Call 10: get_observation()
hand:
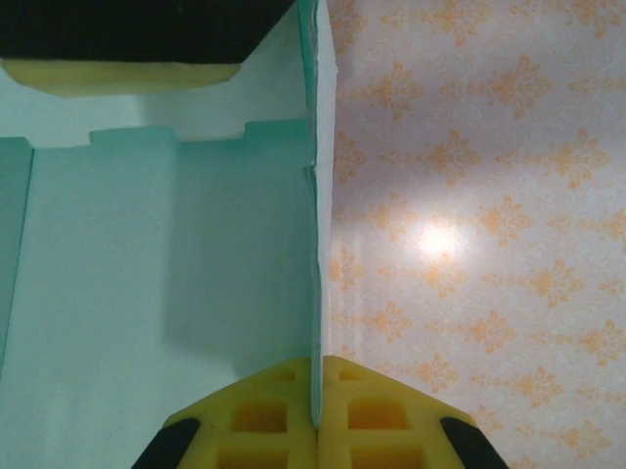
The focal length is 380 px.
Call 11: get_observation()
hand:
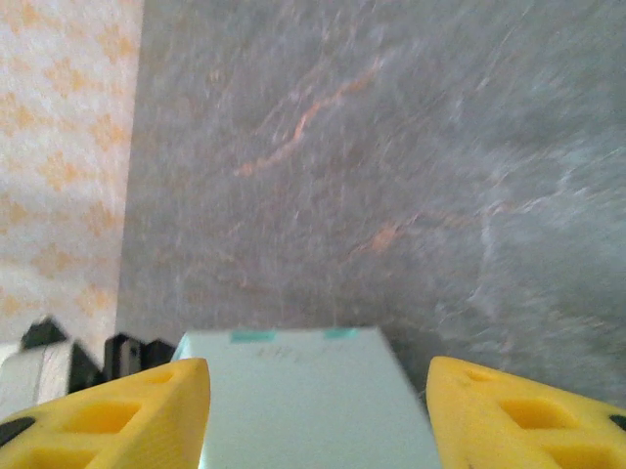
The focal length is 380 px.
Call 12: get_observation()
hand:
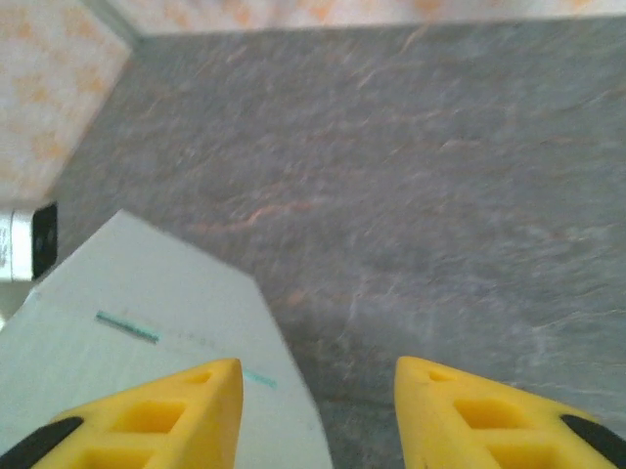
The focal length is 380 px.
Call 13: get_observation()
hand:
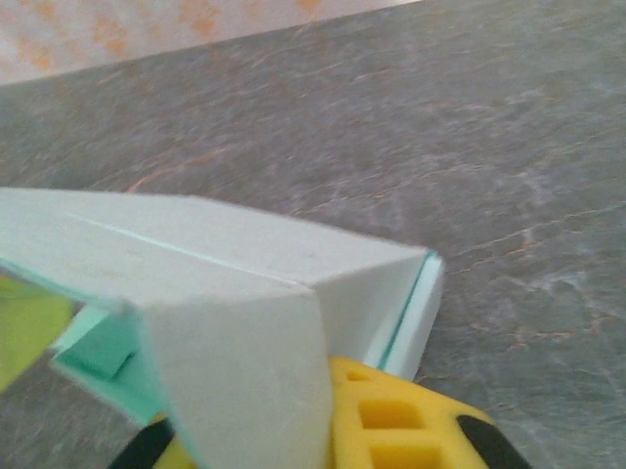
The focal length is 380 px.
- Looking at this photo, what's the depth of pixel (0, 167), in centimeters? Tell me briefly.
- 41.9 centimeters or so.
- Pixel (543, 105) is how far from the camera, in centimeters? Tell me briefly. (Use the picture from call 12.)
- 33.9 centimeters from the camera.
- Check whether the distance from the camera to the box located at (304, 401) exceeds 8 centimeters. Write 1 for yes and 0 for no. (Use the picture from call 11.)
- 1
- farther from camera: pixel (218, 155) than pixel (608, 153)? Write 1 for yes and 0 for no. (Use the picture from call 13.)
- 1
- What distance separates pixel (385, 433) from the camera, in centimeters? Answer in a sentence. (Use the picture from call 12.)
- I'd say 29.5 centimeters.
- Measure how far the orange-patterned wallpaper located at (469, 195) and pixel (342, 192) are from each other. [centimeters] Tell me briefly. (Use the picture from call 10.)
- Somewhere around 14.5 centimeters.
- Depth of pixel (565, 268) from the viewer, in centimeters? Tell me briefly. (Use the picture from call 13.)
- Roughly 18.2 centimeters.
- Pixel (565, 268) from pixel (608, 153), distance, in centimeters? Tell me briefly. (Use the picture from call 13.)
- 8.9 centimeters or so.
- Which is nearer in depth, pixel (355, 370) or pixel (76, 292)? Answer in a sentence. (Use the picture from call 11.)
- Pixel (355, 370) is nearer the lens.
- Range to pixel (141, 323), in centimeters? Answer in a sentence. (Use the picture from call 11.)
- I'd say 54.7 centimeters.
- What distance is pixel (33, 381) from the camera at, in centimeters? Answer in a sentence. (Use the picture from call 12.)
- Pixel (33, 381) sits about 10.9 centimeters away.
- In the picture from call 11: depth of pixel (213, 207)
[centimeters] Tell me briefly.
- Somewhere near 38.5 centimeters.
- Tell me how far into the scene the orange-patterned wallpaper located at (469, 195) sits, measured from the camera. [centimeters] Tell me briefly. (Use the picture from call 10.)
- 43.0 centimeters, roughly.
